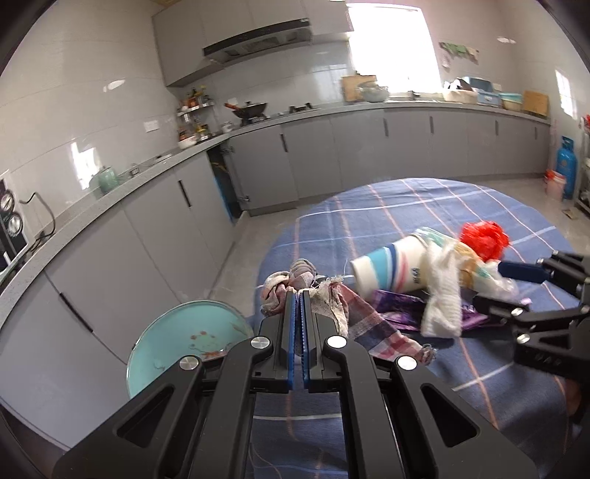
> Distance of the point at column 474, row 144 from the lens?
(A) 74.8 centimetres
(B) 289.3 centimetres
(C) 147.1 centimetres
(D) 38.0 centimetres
(C)
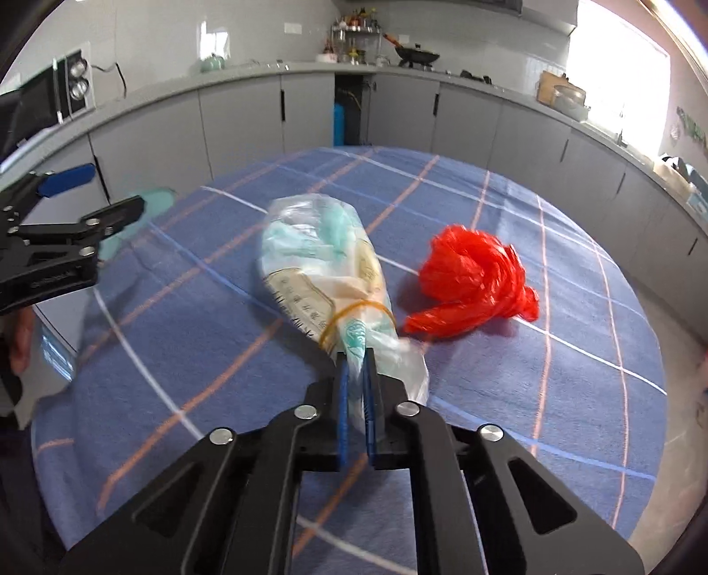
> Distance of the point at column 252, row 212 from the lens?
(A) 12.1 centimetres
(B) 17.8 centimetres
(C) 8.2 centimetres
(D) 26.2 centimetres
(D)
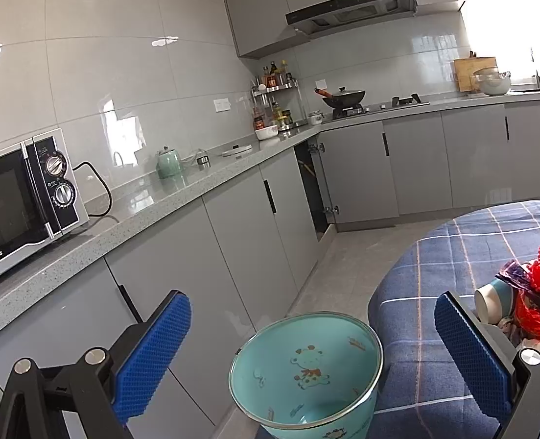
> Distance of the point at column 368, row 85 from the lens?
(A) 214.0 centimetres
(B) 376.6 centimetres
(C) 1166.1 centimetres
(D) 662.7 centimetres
(A)
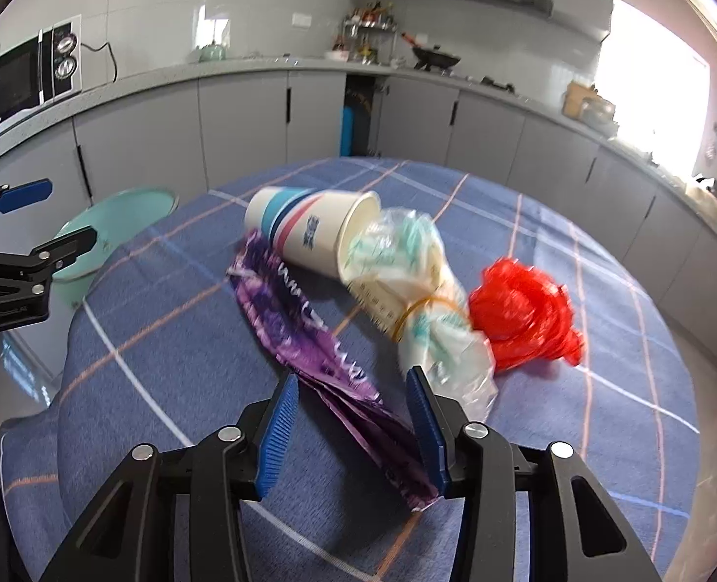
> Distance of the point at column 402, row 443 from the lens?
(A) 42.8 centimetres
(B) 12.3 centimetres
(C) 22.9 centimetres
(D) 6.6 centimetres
(B)
